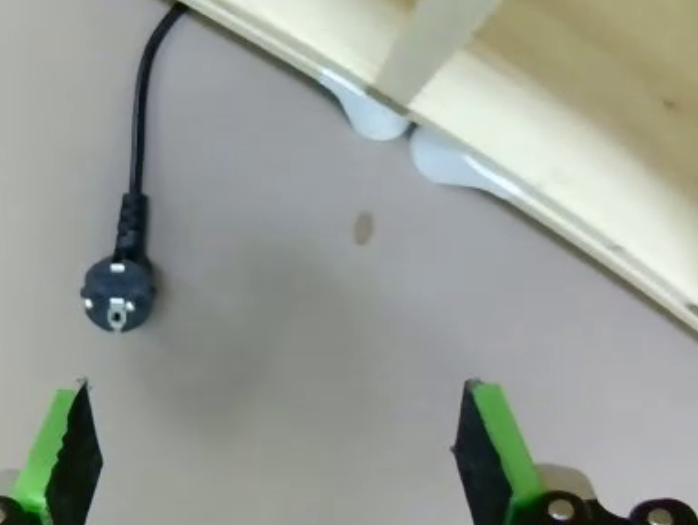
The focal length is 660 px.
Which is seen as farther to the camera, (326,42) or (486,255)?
(486,255)

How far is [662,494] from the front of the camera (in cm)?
36.4

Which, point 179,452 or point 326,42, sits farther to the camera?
point 179,452

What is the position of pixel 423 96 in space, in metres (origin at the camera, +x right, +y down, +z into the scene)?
(0.032, -0.070, 0.275)

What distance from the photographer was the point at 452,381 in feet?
1.144

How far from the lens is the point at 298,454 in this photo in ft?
1.116

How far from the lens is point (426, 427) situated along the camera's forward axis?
13.67 inches

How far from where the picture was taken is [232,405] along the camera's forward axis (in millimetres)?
336

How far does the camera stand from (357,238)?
343mm

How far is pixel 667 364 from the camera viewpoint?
14.30 inches

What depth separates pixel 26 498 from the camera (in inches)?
3.83

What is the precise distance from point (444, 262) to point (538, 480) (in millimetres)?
245

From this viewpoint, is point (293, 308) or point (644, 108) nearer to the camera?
point (644, 108)

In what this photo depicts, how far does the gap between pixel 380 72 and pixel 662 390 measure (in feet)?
0.835

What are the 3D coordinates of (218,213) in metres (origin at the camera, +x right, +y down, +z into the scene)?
(-0.067, -0.025, 0.335)

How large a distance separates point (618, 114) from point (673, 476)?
0.745 ft

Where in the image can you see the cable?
(139, 116)
